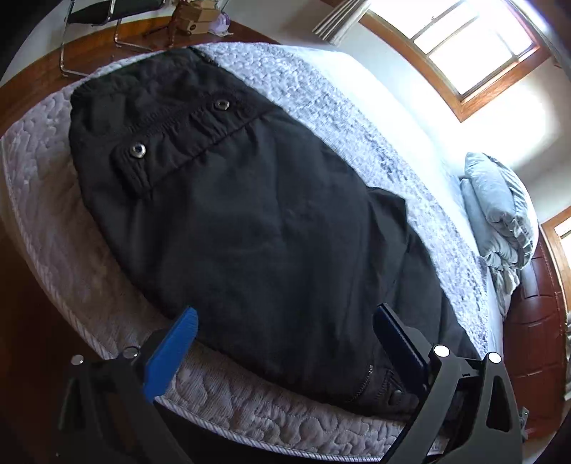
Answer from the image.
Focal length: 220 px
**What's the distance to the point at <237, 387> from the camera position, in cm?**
13

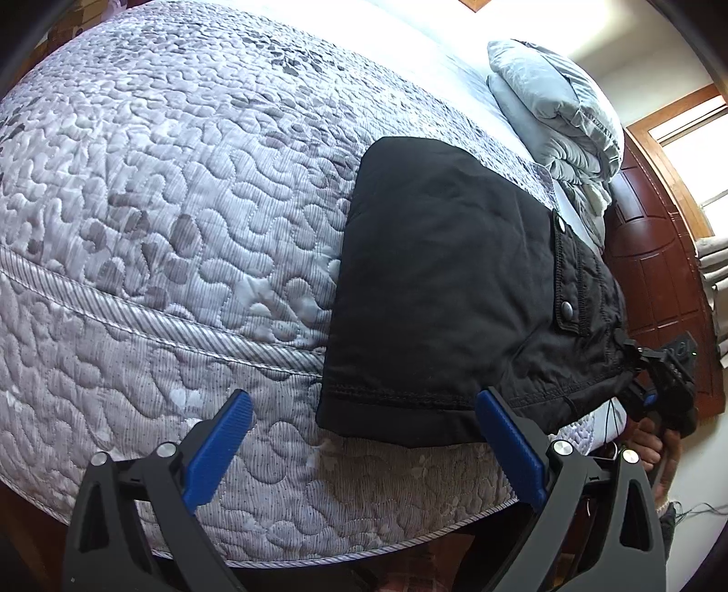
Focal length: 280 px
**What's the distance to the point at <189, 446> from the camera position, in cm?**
7

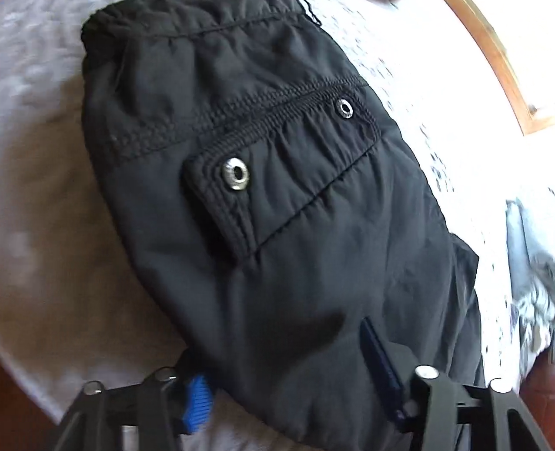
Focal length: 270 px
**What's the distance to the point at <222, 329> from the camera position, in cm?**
8

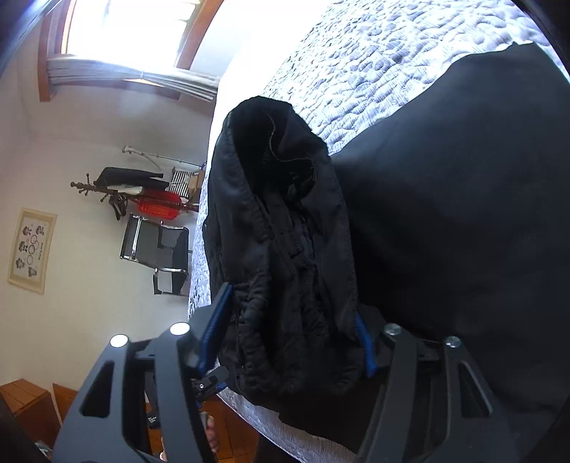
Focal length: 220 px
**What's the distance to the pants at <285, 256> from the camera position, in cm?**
11

